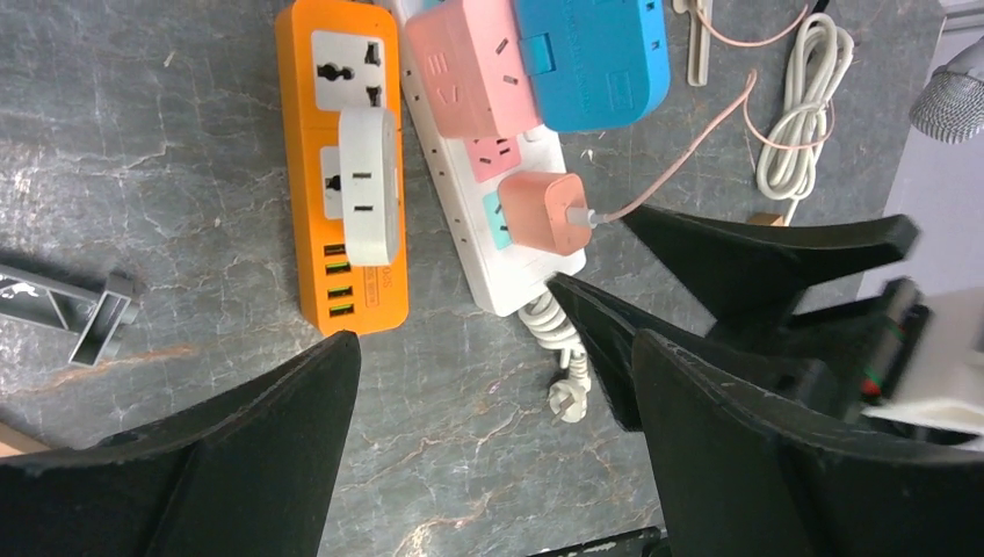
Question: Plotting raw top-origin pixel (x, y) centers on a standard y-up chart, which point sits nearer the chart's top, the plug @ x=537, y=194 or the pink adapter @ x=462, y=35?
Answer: the plug

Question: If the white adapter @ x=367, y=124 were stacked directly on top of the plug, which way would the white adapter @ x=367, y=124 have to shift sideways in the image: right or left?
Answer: right

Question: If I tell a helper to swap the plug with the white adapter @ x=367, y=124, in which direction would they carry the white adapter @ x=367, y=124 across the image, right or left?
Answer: right

